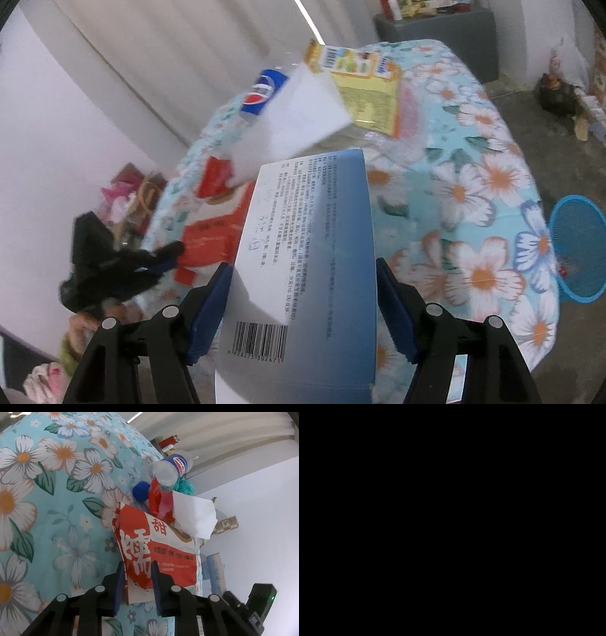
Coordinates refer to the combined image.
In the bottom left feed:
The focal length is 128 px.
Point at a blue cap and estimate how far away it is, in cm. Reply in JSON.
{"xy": [141, 492], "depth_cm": 19.7}
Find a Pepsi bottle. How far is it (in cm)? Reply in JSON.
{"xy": [171, 468], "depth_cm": 22.6}
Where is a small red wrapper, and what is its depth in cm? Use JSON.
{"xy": [157, 499], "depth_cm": 18.7}
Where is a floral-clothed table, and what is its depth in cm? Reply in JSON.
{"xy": [34, 505], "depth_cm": 8.2}
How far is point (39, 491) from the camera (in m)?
0.088
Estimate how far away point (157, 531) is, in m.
0.149
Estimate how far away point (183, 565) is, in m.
0.172
